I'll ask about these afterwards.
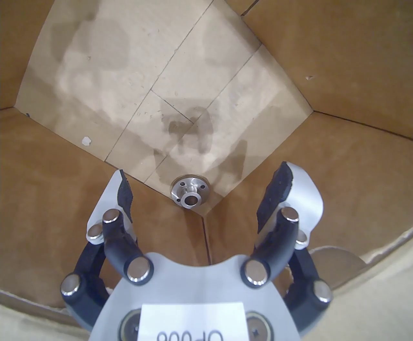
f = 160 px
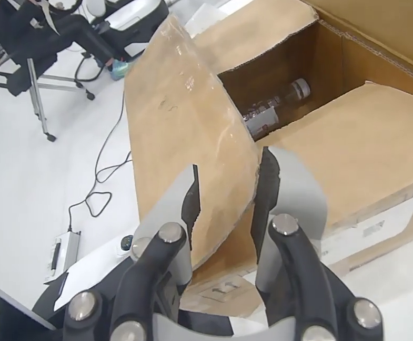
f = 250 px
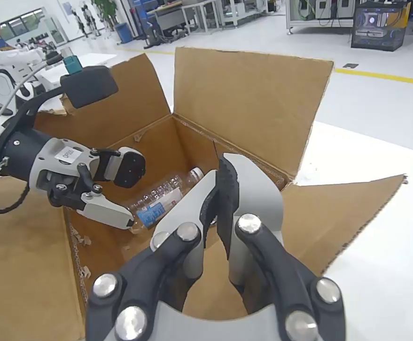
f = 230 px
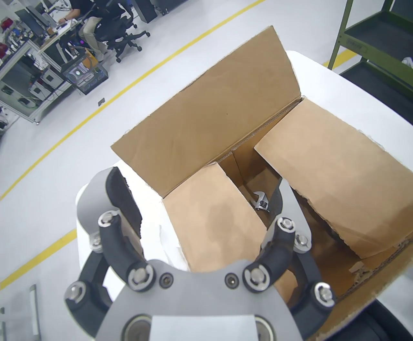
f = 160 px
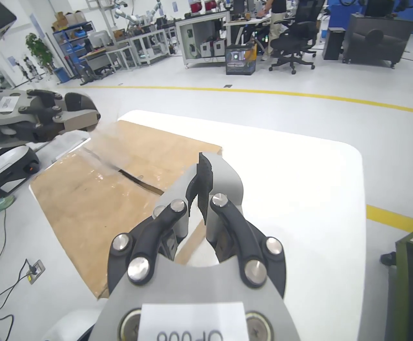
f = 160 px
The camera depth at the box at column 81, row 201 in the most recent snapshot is 234 millimetres.
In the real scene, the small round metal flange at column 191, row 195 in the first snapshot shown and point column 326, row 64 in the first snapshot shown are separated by 191 millimetres, point to point.
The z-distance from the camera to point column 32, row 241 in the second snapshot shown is 1534 millimetres.
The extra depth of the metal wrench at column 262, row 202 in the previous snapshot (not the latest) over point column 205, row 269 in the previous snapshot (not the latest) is 148 millimetres.
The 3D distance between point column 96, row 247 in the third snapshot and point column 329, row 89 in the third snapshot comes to 2119 millimetres.
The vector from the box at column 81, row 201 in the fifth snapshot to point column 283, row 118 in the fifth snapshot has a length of 1782 millimetres.
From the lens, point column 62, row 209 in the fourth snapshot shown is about 1500 millimetres away.
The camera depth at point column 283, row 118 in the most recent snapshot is 1562 millimetres.
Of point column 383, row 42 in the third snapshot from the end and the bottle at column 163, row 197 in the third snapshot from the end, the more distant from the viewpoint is point column 383, row 42 in the third snapshot from the end.
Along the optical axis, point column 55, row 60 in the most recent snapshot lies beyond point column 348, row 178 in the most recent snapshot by 4057 millimetres.
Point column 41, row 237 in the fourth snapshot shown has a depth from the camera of 1455 millimetres.
